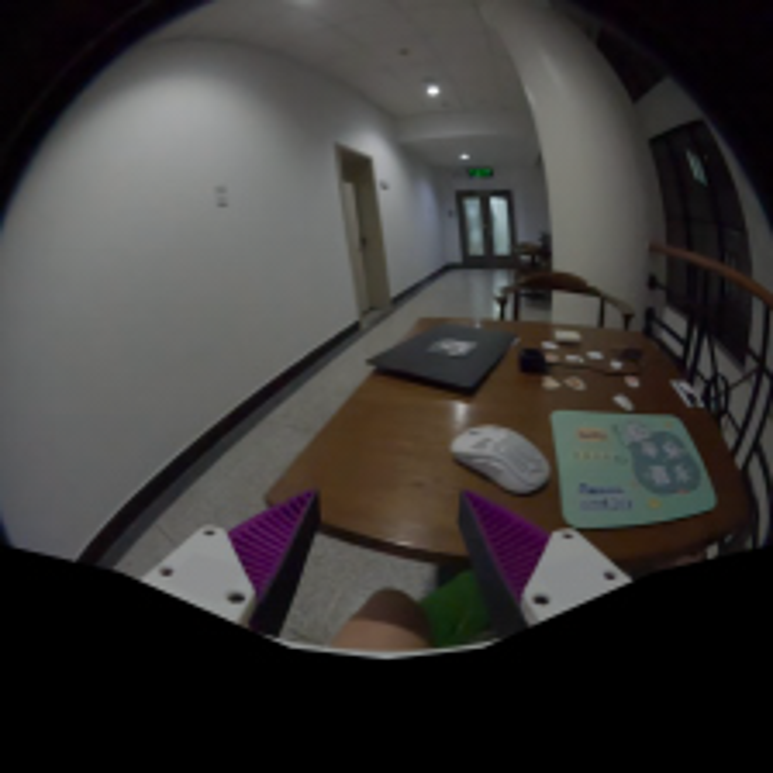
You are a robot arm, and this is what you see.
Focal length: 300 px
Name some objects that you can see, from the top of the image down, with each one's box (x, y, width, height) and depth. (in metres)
glass double door: [456, 190, 58, 76]; 6.087 m
wooden chair: [493, 273, 142, 58]; 1.321 m
black laptop: [369, 324, 145, 69]; 0.610 m
white computer mouse: [452, 424, 100, 69]; 0.303 m

